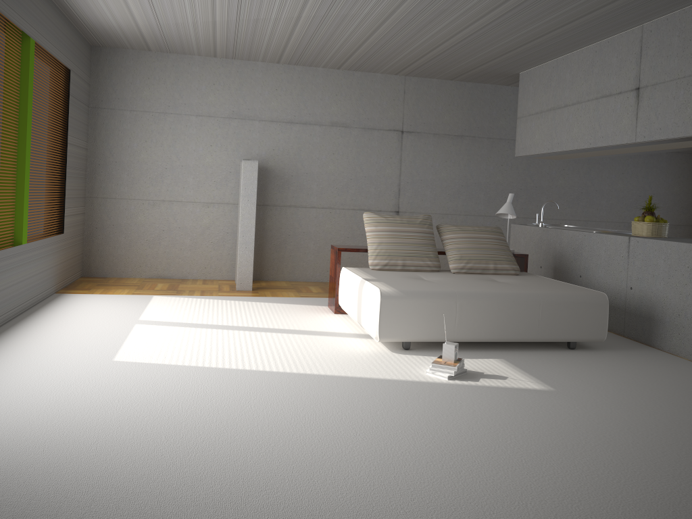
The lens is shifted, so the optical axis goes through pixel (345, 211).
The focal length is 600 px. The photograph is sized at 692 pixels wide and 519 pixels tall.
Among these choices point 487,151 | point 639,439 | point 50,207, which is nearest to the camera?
point 639,439

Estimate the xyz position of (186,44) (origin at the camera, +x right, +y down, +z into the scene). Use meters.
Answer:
(-2.07, -2.17, 7.74)

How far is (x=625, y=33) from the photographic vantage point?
624 centimetres

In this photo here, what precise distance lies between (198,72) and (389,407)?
20.3 ft

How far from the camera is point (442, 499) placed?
253 cm

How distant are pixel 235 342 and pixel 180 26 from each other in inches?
154

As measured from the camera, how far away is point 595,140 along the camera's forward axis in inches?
262

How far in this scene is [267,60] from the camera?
844 centimetres

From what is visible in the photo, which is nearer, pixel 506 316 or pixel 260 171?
pixel 506 316

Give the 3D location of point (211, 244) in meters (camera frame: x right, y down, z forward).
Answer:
(-1.92, 0.47, 8.50)

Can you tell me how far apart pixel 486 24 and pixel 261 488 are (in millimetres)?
5188

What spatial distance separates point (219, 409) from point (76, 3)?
482cm

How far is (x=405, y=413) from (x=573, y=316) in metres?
2.41

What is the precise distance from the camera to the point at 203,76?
8.40 m

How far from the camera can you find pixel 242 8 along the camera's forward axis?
6124 millimetres

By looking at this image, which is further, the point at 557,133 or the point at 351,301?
the point at 557,133

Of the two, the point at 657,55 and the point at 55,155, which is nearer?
the point at 657,55

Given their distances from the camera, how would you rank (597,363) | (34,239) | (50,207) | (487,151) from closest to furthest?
(597,363) → (34,239) → (50,207) → (487,151)

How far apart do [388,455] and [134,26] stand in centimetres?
596

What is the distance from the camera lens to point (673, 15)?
18.3 feet

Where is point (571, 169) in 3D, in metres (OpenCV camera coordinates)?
(3.64, -0.67, 9.64)

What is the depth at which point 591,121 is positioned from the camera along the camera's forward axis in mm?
6738

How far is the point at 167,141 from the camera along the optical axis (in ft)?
27.3
